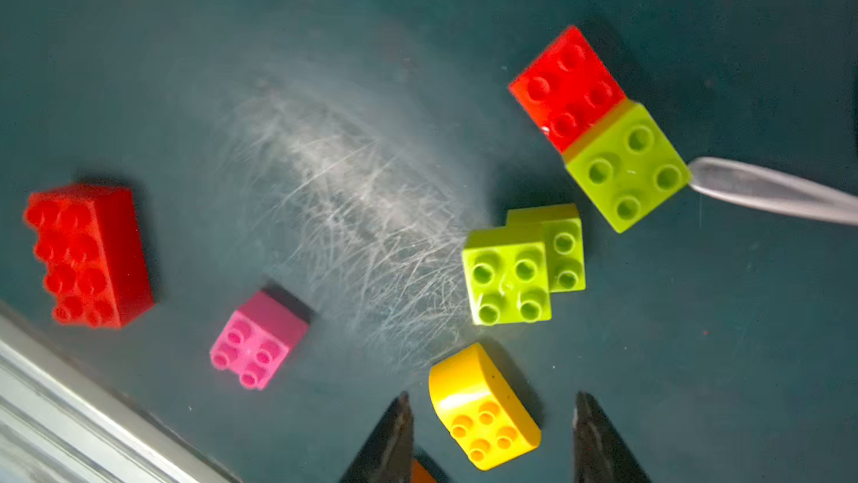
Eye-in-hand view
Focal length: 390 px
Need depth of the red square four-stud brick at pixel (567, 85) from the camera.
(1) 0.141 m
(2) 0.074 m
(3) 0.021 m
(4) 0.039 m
(1) 0.141 m
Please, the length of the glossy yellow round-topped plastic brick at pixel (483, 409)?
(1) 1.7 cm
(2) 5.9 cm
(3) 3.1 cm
(2) 5.9 cm
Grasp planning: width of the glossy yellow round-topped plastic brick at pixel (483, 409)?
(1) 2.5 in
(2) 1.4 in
(2) 1.4 in
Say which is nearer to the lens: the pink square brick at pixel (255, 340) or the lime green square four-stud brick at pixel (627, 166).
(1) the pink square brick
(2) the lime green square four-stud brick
(2) the lime green square four-stud brick
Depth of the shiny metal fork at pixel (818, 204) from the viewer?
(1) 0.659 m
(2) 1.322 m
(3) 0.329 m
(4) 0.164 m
(4) 0.164 m
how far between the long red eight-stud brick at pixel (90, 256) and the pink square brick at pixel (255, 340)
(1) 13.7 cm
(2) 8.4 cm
(2) 8.4 cm
